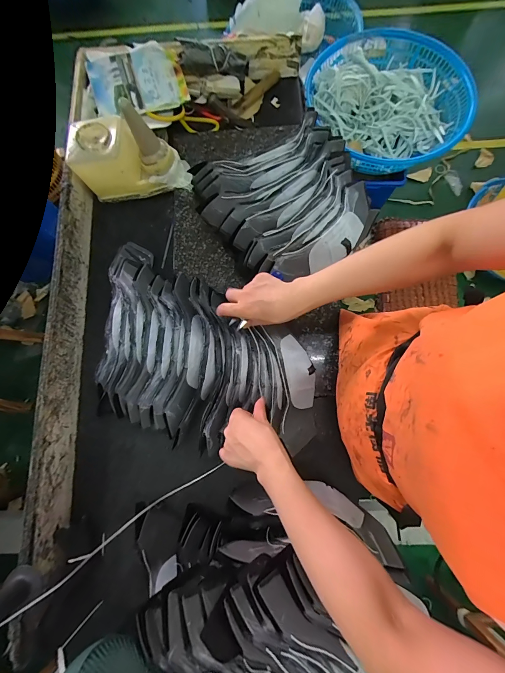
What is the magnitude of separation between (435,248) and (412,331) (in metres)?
0.109

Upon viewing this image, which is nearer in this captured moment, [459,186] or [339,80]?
[339,80]

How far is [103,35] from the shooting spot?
1.597 meters

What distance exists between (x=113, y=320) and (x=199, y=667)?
0.504m

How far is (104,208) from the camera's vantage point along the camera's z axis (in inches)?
25.81

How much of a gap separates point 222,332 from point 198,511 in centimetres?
32.3

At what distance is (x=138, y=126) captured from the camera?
54.2cm

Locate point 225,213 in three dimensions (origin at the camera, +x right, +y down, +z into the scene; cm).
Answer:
(-5.0, -23.2, 54.2)

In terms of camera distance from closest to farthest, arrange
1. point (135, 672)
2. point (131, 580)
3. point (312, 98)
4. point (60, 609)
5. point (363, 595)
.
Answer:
1. point (363, 595)
2. point (135, 672)
3. point (60, 609)
4. point (131, 580)
5. point (312, 98)

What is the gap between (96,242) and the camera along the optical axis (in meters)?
0.641

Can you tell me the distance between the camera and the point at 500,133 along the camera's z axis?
1603mm

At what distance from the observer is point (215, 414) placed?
49.0cm

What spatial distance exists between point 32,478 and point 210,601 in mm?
332

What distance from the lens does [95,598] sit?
0.502m

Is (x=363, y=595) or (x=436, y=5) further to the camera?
(x=436, y=5)

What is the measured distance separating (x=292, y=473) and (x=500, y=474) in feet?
0.840

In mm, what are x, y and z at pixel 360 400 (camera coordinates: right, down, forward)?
(150, 88, 398)

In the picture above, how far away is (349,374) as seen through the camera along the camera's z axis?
17.74 inches

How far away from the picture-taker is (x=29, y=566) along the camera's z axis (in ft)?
1.432

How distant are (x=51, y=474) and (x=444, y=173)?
1900 mm

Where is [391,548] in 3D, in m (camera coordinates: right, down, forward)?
(0.233, 0.357, 0.483)

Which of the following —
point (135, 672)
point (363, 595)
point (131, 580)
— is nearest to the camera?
point (363, 595)
